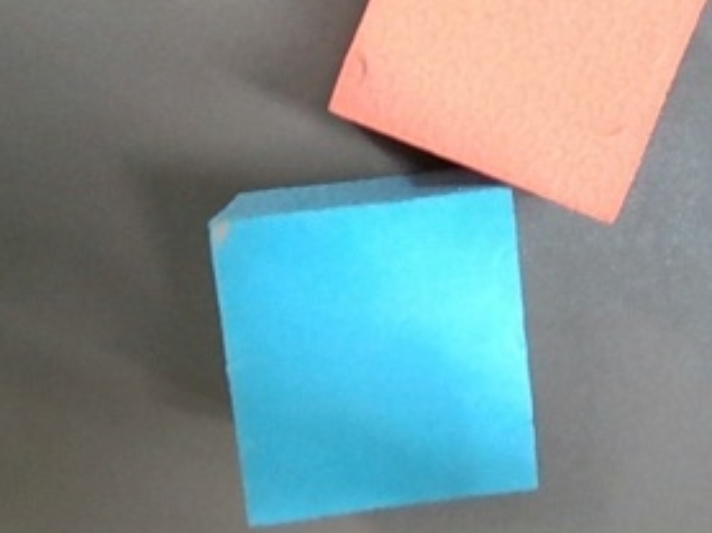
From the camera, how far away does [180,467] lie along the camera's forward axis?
25.7 cm

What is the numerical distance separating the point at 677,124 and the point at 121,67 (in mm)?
138

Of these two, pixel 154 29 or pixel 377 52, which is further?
pixel 154 29

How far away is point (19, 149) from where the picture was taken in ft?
0.81

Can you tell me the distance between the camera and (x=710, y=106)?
0.24 metres

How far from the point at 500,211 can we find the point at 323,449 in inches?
2.28

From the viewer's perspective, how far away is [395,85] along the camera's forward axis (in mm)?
184

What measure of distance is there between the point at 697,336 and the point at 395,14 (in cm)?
12.4

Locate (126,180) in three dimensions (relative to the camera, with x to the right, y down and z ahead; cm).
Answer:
(-5.6, -2.1, 24.7)

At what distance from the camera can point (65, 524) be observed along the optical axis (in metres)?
0.26

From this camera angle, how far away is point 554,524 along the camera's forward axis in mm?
258

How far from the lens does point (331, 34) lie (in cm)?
24.1

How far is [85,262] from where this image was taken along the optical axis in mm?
250

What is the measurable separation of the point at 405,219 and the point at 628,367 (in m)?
0.09

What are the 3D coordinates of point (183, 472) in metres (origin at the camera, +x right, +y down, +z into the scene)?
(-0.043, 0.052, 0.257)

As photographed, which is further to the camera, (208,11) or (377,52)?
(208,11)

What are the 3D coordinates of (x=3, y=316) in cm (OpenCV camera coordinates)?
(-8.6, 1.2, 25.2)

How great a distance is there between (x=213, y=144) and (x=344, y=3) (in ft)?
0.15

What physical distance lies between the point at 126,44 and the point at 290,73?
40mm

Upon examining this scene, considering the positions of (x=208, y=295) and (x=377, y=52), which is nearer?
(x=377, y=52)

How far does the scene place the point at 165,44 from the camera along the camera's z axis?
242 mm
